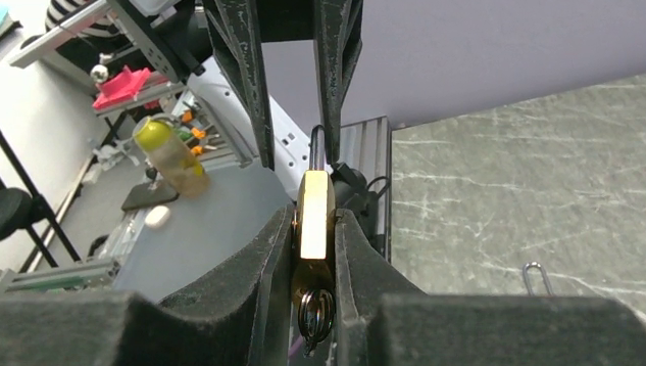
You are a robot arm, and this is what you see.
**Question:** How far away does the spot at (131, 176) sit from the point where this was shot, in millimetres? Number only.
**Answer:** 2702

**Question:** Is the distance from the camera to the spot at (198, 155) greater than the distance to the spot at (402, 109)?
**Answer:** Yes.

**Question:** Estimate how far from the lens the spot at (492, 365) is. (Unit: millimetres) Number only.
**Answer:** 31

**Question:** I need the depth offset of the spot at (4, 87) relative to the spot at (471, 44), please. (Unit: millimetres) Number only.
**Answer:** 1898

